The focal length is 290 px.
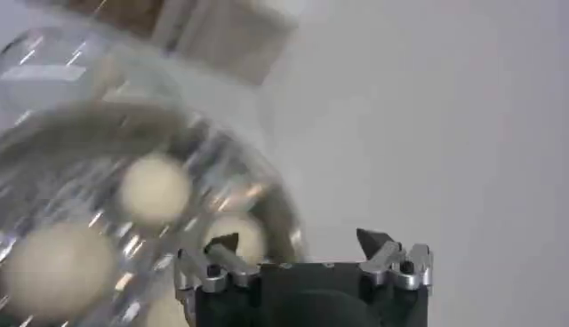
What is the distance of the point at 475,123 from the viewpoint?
40.8 cm

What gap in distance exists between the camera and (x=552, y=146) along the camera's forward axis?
34.0cm

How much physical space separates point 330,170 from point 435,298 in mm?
289

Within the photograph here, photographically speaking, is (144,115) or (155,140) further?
(155,140)

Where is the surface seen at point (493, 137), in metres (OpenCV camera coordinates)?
(0.280, -0.041, 0.387)

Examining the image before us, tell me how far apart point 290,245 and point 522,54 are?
39.2 centimetres

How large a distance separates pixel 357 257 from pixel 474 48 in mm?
381

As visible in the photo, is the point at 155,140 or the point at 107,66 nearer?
the point at 155,140

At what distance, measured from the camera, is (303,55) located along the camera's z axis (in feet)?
2.388

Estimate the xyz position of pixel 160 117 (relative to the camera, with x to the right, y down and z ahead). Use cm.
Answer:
(-14.1, -5.6, 32.4)

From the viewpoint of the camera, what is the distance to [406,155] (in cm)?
47.8

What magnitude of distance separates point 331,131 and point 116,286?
1.536 ft

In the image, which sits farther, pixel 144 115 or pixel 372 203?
pixel 372 203

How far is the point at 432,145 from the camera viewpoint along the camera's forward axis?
44.9 cm

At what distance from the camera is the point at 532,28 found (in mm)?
376

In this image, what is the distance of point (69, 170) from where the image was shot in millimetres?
292

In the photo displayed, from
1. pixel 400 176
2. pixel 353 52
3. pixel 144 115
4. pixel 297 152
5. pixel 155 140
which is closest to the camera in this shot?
pixel 144 115

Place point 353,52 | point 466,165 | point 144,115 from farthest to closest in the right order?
point 353,52 > point 466,165 > point 144,115

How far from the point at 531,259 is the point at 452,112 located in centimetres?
21.8

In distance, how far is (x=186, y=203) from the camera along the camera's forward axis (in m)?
0.324

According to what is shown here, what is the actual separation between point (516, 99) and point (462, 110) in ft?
0.211

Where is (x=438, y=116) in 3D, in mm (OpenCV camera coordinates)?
(237, -79, 449)

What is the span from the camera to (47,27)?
53.9cm
